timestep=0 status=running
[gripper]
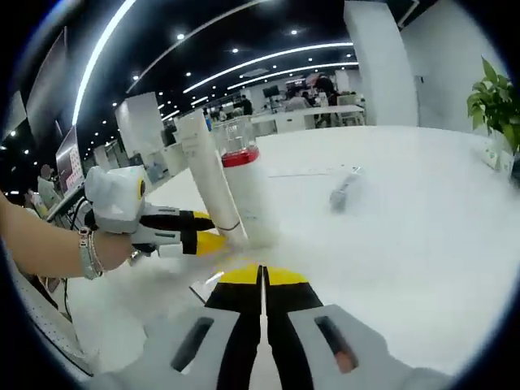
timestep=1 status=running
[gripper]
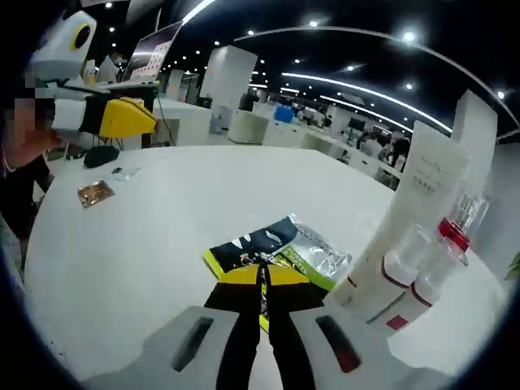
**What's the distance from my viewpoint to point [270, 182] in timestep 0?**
The camera is 41.3 centimeters from point [270, 182] in timestep 0.

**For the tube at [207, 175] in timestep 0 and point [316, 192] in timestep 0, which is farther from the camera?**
point [316, 192] in timestep 0

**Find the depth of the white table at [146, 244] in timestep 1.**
Around 16.1 centimeters.

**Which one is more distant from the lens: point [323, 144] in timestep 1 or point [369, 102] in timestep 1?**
Probably point [369, 102] in timestep 1.

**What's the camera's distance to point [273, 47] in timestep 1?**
Its depth is about 336.3 centimeters.

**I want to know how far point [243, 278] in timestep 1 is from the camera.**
9.1 centimeters or so.

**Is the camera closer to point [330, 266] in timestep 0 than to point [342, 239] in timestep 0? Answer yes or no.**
Yes.

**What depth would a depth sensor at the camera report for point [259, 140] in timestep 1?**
Around 401.4 centimeters.

